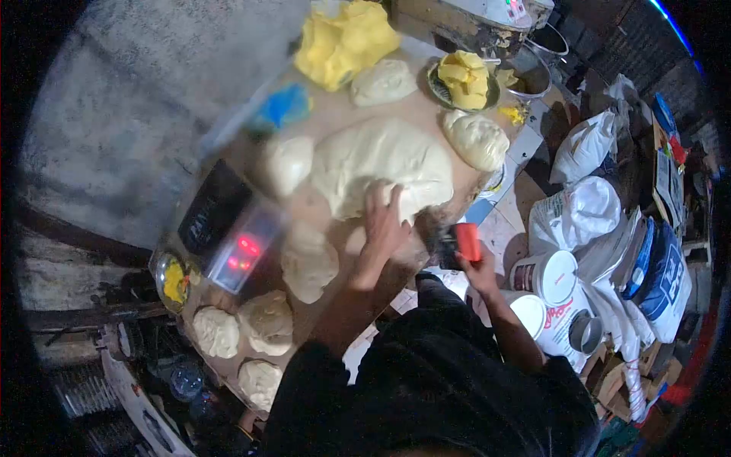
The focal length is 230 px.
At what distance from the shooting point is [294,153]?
652 mm

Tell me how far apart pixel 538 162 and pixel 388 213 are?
1568 millimetres

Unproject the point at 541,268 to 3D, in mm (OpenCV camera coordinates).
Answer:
(868, 226, 963)

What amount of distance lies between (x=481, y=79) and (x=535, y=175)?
3.890 feet

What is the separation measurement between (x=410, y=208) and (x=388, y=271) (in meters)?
0.176

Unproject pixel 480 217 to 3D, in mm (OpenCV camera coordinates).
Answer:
(687, -47, 1384)

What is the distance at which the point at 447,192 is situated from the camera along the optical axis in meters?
0.594

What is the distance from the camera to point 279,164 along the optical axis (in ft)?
2.105

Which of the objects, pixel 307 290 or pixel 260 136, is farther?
pixel 260 136

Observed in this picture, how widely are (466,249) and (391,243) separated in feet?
0.566

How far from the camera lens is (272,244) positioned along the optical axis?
2.063 ft

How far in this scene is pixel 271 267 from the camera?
0.641 m

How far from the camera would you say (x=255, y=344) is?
1.948 feet

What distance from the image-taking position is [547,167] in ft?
4.364

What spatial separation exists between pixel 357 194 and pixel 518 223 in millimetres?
1251

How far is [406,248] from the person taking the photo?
1.997 ft

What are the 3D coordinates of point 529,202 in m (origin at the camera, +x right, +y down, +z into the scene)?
(1.075, -0.154, 1.336)

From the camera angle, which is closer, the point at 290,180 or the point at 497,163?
the point at 497,163

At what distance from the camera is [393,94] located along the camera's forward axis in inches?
24.39

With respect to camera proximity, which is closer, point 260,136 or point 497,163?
point 497,163

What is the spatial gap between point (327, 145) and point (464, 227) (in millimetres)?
430
